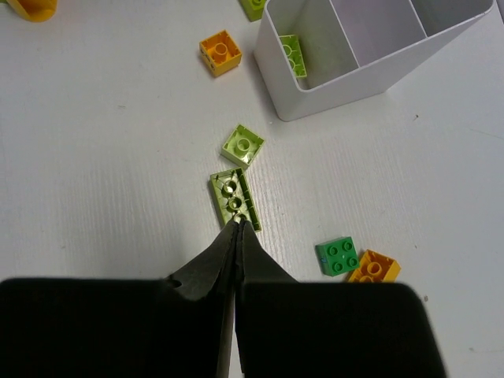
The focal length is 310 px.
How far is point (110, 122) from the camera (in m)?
0.305
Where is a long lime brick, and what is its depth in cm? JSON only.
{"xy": [234, 197], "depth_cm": 29.2}
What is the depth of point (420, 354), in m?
0.030
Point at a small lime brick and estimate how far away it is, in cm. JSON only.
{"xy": [242, 146], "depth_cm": 31.4}
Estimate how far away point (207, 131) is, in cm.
31.9
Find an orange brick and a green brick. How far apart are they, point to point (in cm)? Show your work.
Orange brick: pixel (219, 51), depth ≈ 32.1 cm
Green brick: pixel (340, 256), depth ≈ 30.2 cm
Difference across the image ≈ 24.2 cm
Depth difference = 32.1 - 30.2 = 1.9 cm
Total distance = √(difference across the image² + depth difference²) = √(24.2² + 1.9²) = 24.3 cm
